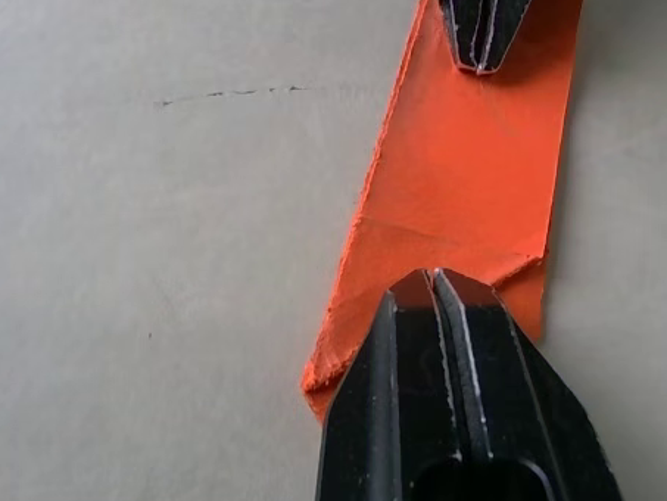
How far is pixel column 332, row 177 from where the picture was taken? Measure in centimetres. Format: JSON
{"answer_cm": 11.8}
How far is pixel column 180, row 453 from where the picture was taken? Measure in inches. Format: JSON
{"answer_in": 3.8}
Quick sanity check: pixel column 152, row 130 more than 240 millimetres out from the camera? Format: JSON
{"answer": false}
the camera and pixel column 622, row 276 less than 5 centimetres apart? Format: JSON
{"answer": false}
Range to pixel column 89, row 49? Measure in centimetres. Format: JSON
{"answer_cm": 13.8}
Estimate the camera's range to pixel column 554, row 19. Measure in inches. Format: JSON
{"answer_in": 5.2}
